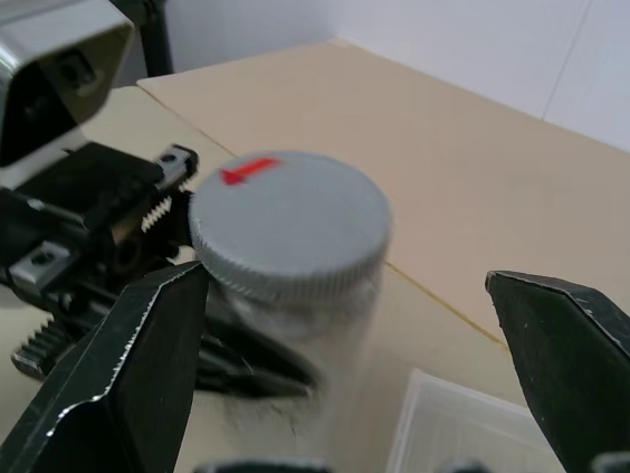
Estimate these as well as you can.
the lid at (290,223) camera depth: 0.105 metres
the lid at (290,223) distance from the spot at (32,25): 0.076 metres
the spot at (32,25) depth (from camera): 0.103 metres
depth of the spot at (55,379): 0.060 metres
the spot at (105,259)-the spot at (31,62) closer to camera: the spot at (31,62)
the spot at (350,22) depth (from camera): 0.781 metres
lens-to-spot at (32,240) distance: 0.132 metres
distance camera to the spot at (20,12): 0.102 metres
